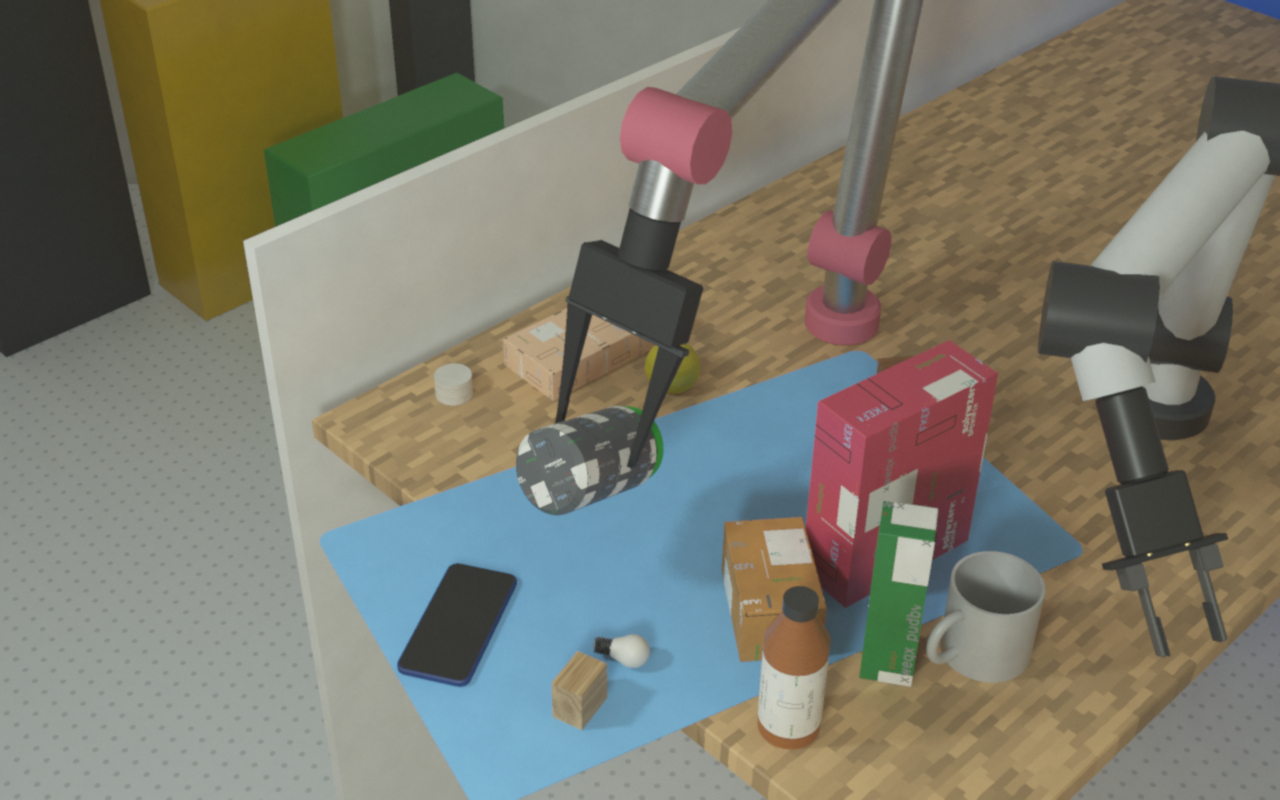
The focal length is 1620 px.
the cylinder seen at (453,384) / the box seen at (896,458) distance ... 2 ft
depth reading for the box seen at (896,458) ... 5 ft
